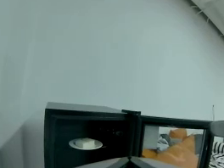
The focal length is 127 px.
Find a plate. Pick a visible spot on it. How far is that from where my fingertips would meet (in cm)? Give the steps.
Where the fingertips would meet: at (138, 154), depth ≈ 11.0 cm
Plate: at (85, 146), depth ≈ 51.5 cm
Forward = object depth − fingertip depth = 51.5 − 11.0 = 40.5 cm
Right of the fingertips ≈ -20.0 cm
Down from the fingertips ≈ 16.4 cm
Straight-line distance = √(forward² + right² + down²) = √(40.5² + (-20.0)² + 16.4²) = 48.1 cm
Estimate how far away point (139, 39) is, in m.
1.185
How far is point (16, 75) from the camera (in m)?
0.661
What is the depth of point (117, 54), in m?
1.063
